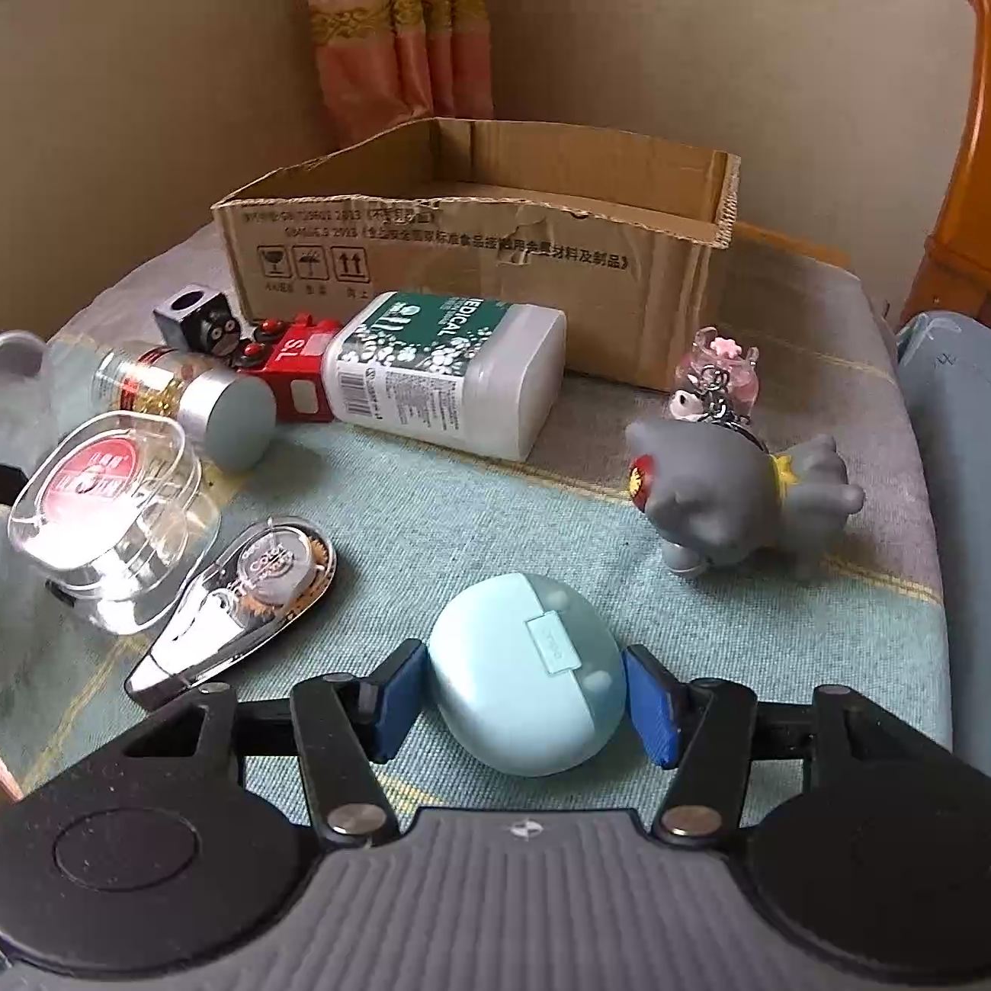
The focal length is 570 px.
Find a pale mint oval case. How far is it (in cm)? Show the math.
Pixel: (527, 665)
Edges: (485, 580), (569, 768)
Apparent size = √((569 − 485)² + (768 − 580)²) = 206 px
Physical size ≈ 4.9 cm
Depth = focal length × physical size ÷ apparent size = 570 × 4.9 ÷ 206 = 13.6 cm
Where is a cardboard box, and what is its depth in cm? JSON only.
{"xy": [611, 229], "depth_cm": 19.3}
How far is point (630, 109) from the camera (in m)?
0.752
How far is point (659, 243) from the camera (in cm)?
19.2
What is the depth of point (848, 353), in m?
0.291
